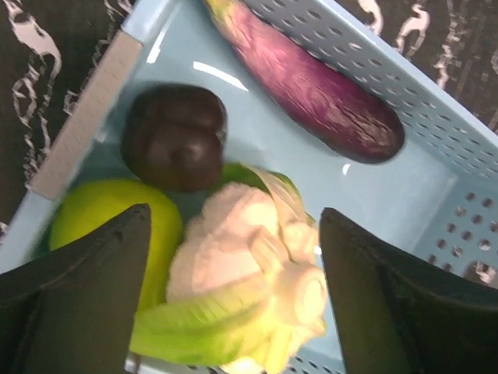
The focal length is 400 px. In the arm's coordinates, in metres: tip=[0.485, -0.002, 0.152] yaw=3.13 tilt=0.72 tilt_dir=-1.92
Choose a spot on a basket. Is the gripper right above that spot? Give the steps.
Basket: pixel (456, 200)
Going straight down, the gripper lands at: (199, 176)
Gap right in the image ≈ 0.225 m
Gap up in the image ≈ -0.045 m
Image right, in the arm's axes = (cos(yaw), sin(yaw)) = (cos(3.13), sin(3.13)) = (-1.000, 0.012)
Image up, in the arm's axes = (-sin(yaw), cos(yaw)) = (-0.012, -1.000)
Move = gap right × image right + gap up × image up = 0.225 × (-1.000, 0.012) + (-0.045) × (-0.012, -1.000) = (-0.224, 0.048) m
Goal = tip + move = (0.485, -0.002) + (-0.224, 0.048) = (0.261, 0.046) m
Length of the move = √((-0.224)² + 0.048²) = 0.229 m
Lined up (within 0.02 m)? 0.229 ≥ 0.02, so no
